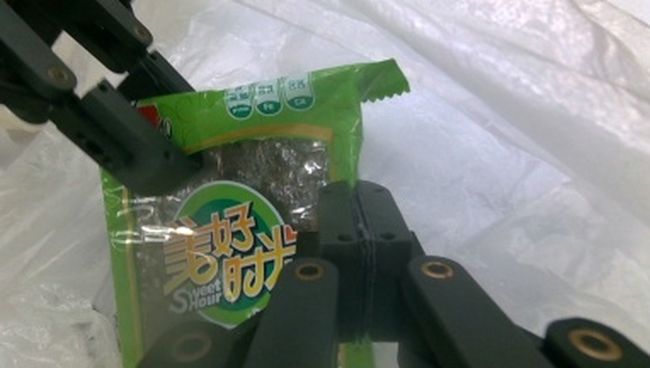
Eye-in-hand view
Order the foil at 239,241 and the point at 552,161 by distance to the camera: which is closest?
the foil at 239,241
Order the point at 455,130 and the point at 135,258 by distance to the camera: which is closest?
the point at 135,258
Say the depth of the point at 216,280. Answer in centimeters.
11.3 centimeters
What's the camera's distance to the point at 150,212? Answer in centimeters.
12.1 centimeters
the depth at the point at 290,155? Answer in centimeters.
10.9 centimeters
Tell me how far into the scene the point at 138,256 sits, measured from the camera. Answer in centimeters.
12.2 centimeters
